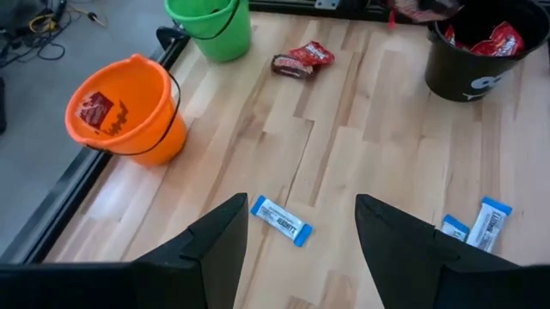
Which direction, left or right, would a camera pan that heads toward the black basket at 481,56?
right
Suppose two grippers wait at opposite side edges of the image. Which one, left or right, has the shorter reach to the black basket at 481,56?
right
